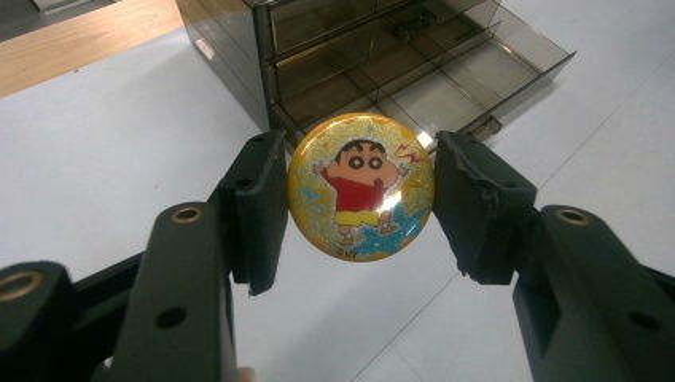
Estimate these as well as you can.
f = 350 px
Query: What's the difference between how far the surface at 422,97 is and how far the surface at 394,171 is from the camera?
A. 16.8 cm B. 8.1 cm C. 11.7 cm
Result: A
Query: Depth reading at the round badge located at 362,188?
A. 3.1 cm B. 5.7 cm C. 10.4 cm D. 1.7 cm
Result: C
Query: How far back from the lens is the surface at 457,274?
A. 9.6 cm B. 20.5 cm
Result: B
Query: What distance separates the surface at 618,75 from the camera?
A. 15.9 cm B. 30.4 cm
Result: B
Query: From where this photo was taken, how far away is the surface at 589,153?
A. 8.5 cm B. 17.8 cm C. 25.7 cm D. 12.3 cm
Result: C
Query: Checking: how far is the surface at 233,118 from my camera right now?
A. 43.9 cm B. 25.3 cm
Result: B
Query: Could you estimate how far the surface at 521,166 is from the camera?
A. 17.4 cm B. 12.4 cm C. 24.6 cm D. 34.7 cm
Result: C
